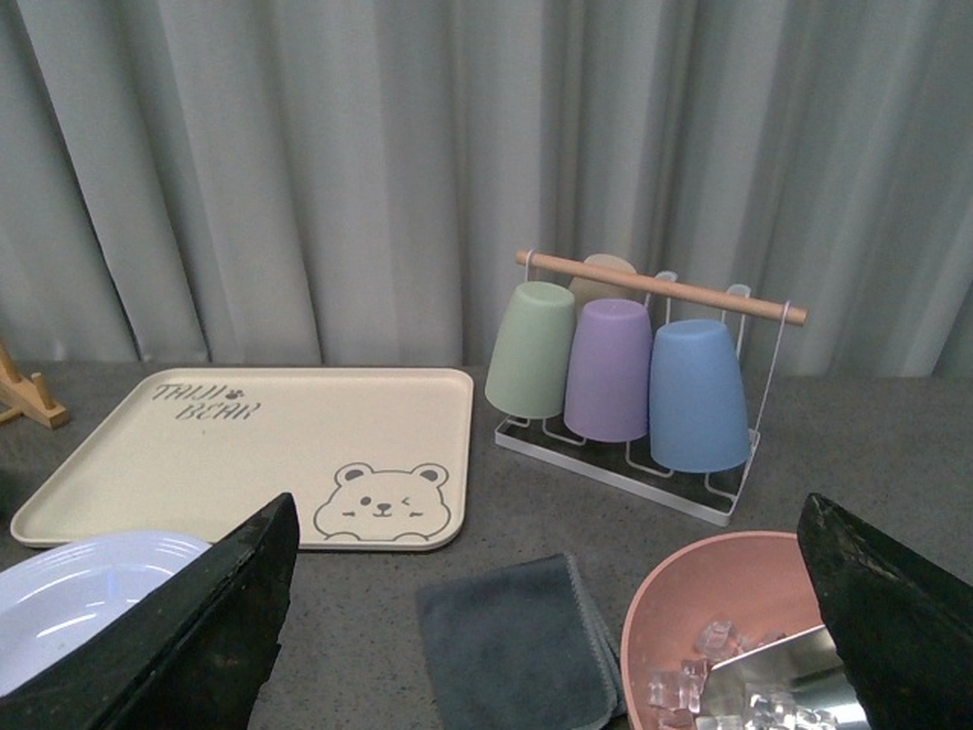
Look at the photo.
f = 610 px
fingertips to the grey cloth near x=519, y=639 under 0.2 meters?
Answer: no
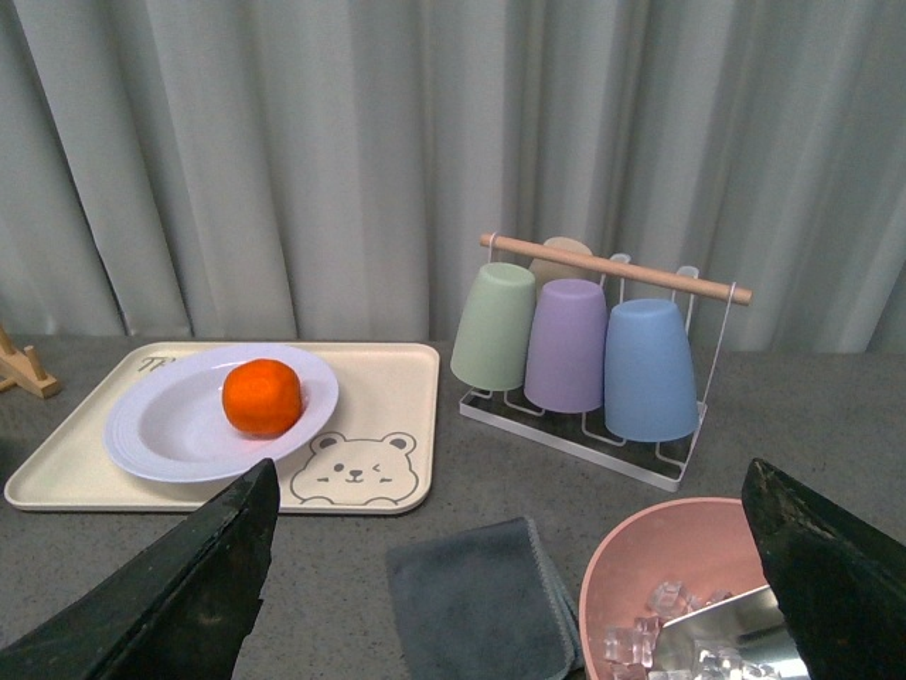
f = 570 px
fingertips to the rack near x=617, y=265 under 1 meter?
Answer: yes
